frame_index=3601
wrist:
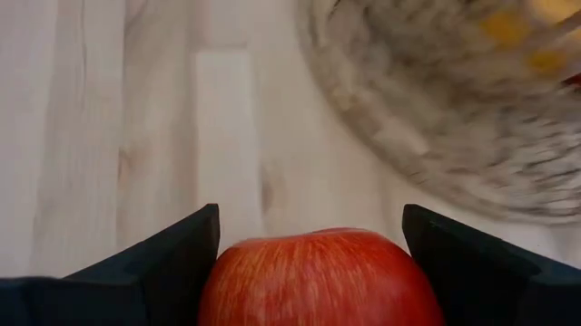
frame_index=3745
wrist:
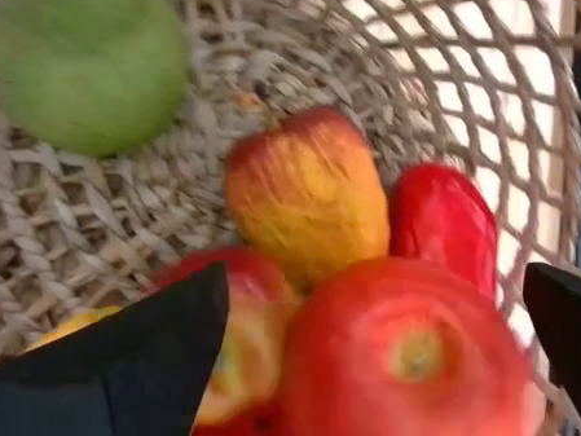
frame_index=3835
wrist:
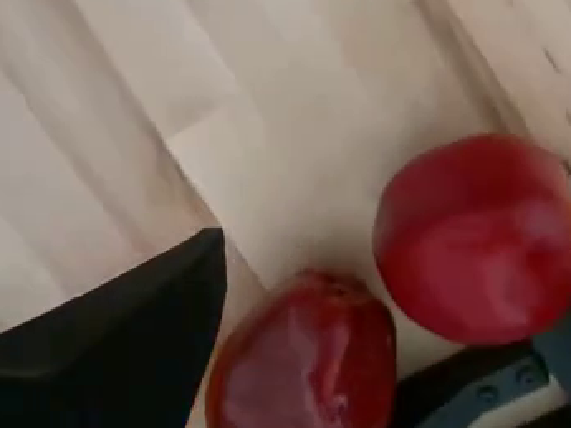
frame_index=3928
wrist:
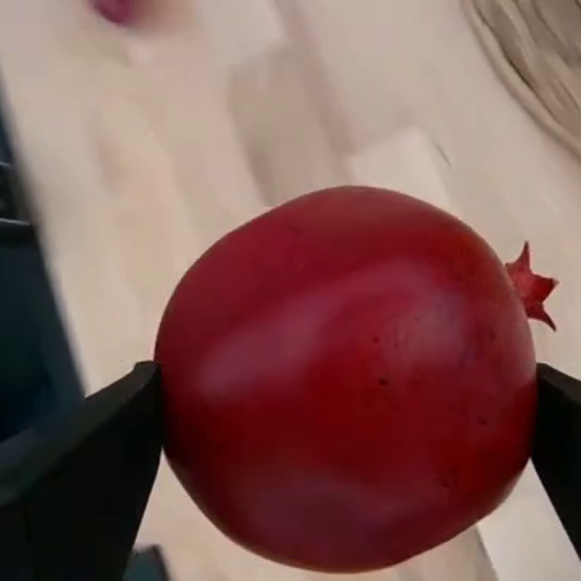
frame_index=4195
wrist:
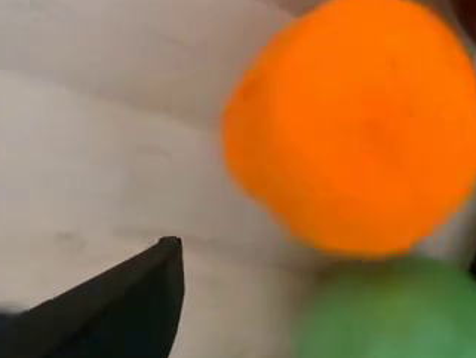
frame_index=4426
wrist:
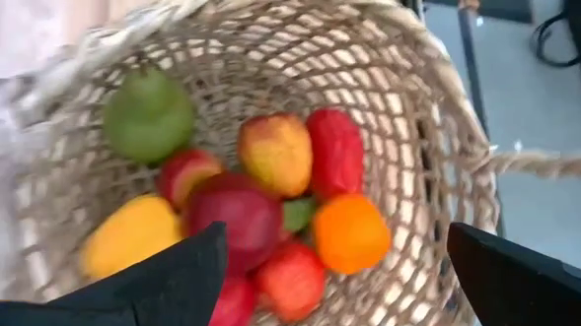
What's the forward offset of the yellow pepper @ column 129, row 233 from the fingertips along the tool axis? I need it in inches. It's 4.7 inches.
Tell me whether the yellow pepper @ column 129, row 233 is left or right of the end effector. That's left.
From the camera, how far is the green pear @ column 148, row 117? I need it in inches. The depth is 10.5 inches.
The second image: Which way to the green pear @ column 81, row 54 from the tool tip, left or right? That's left.
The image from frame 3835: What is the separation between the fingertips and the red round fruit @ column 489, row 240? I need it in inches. 2.7 inches in a straight line.
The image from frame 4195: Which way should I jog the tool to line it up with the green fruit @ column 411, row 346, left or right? Looks like right.
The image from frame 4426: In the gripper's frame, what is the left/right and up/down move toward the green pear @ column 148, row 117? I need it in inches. Correction is 5.9 inches left and 0.5 inches up.
